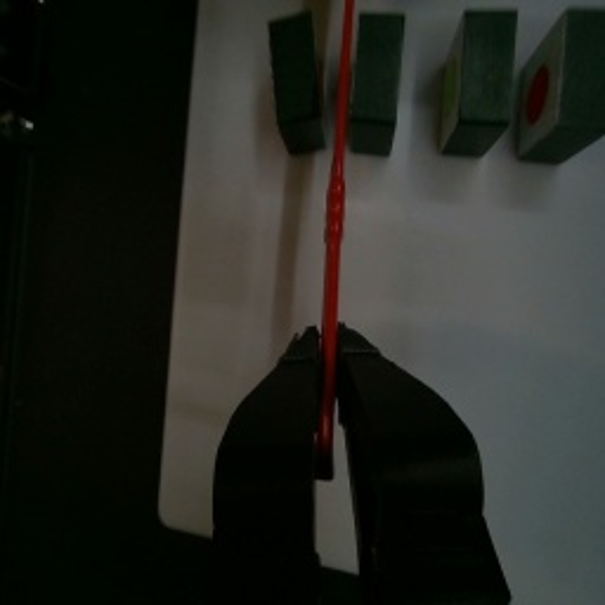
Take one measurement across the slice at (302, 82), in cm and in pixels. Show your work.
True span ≈ 2.1 cm
Edges: (275, 85), (318, 81)
Span in the image = sqrt((318 - 275)^2 + (85 - 81)^2) = 43 px
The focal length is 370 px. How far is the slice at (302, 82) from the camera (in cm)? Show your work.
Distance from the camera = focal length * true span / span in the image = 370 * 2.1 / 43 = 18.1 cm
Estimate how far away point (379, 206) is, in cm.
21.0
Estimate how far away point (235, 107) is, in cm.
22.4
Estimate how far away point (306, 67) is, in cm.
17.8
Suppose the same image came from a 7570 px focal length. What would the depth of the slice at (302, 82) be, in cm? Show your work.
Distance from the camera = focal length * true span / span in the image = 7570 * 2.1 / 43 = 369.7 cm
